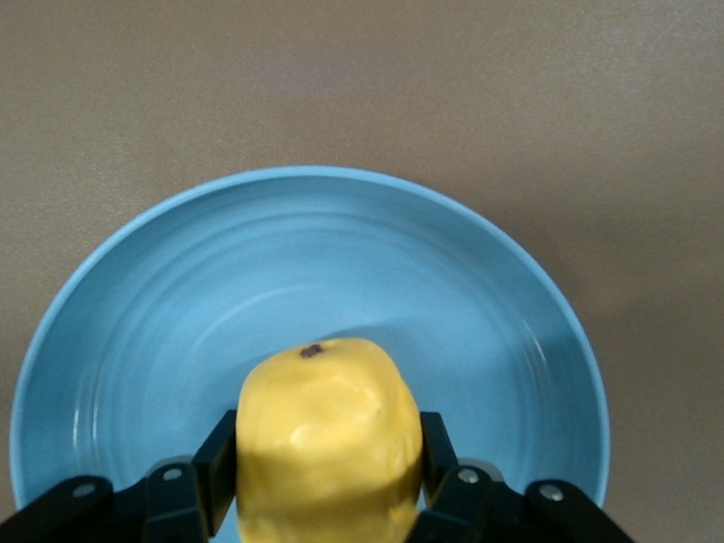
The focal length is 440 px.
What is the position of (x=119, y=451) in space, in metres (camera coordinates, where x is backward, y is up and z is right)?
(-0.161, -0.067, -0.091)

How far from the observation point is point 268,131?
0.514ft

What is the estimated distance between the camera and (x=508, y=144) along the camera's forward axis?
157 millimetres

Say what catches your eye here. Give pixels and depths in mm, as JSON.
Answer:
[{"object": "yellow potato", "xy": [327, 441], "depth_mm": 121}]

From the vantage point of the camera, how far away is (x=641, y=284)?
16.4 cm

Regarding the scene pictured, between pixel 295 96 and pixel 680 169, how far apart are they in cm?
14.2

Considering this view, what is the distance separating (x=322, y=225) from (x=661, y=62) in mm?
133

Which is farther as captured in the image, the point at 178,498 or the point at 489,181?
the point at 489,181

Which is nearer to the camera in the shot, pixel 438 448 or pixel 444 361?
pixel 438 448

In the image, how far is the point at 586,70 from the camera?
154mm

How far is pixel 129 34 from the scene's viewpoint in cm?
15.2

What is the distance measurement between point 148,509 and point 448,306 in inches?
4.20

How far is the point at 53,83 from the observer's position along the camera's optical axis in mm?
154

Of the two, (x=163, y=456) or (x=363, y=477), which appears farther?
(x=163, y=456)

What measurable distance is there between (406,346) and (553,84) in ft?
0.354

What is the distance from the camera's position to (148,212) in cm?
13.0

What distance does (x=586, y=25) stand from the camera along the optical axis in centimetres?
15.3

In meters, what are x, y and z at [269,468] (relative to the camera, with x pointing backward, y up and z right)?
(-0.123, -0.055, -0.027)
